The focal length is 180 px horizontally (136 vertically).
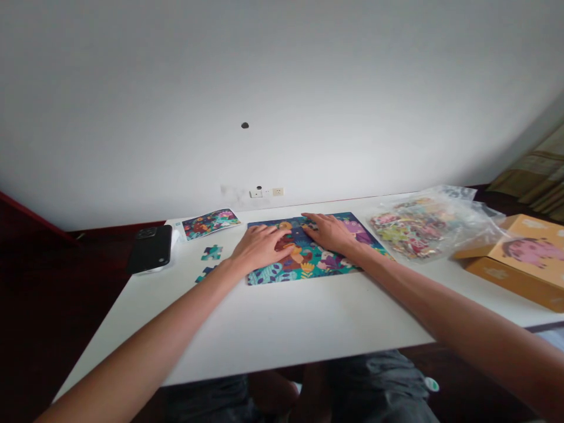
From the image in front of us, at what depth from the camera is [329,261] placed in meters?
0.395

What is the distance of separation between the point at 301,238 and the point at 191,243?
28.8 centimetres

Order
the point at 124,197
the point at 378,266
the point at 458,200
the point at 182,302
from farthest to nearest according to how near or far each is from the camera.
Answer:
the point at 124,197
the point at 458,200
the point at 378,266
the point at 182,302

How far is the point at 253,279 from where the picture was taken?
36.6 cm

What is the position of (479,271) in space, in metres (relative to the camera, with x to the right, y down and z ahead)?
(0.366, 0.148, 0.348)

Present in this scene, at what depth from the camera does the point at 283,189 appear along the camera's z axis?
4.679ft

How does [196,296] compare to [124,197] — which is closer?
[196,296]

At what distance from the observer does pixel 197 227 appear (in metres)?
0.529

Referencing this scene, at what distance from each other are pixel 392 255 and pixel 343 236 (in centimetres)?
12.2

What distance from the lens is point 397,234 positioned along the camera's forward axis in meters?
0.430

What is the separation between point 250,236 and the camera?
1.301 feet

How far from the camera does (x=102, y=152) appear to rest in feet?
3.820

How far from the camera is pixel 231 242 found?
0.463m

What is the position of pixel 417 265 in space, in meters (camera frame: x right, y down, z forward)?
(0.275, 0.144, 0.378)

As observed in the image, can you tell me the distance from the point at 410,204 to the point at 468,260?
210 mm

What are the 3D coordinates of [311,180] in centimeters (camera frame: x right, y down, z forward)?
(22.2, -31.2, 139.0)

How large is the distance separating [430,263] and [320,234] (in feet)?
0.743

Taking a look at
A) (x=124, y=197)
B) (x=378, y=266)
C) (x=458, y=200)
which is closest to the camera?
(x=378, y=266)

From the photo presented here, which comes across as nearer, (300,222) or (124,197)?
(300,222)

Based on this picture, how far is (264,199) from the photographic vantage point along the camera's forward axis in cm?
147.2

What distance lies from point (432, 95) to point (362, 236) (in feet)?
4.535

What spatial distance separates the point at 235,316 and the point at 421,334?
28.8 cm

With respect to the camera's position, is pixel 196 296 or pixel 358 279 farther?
pixel 358 279
